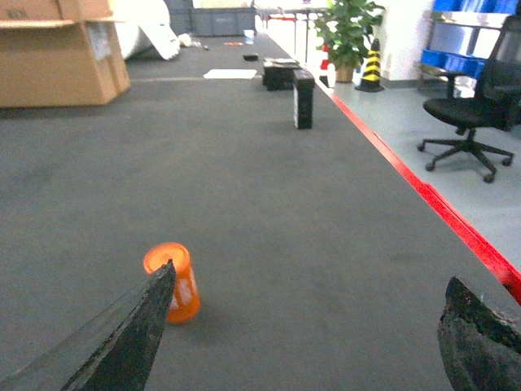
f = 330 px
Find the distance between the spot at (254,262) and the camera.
17.5 inches

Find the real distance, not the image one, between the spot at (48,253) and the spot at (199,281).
9.2 inches

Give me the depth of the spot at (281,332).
13.9 inches

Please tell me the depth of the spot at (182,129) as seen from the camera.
35.2 inches

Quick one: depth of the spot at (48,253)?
18.4 inches

